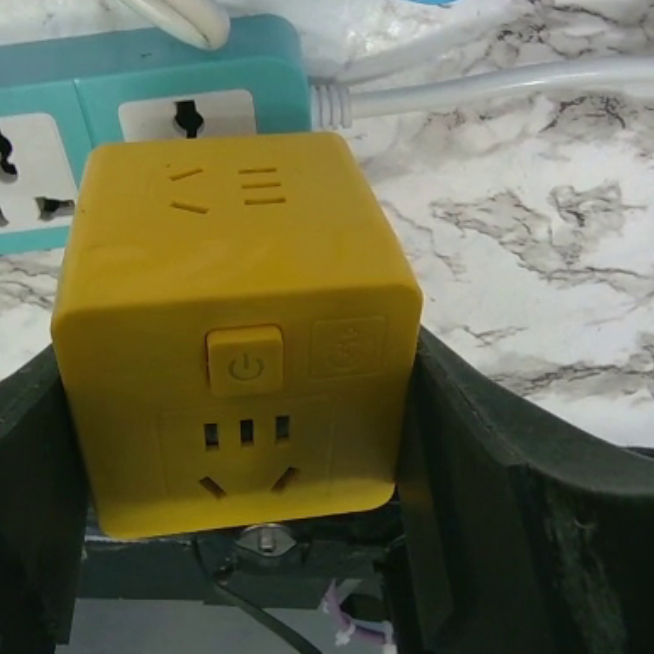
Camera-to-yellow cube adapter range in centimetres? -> approximately 10.4 cm
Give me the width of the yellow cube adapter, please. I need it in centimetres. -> approximately 5.9 cm
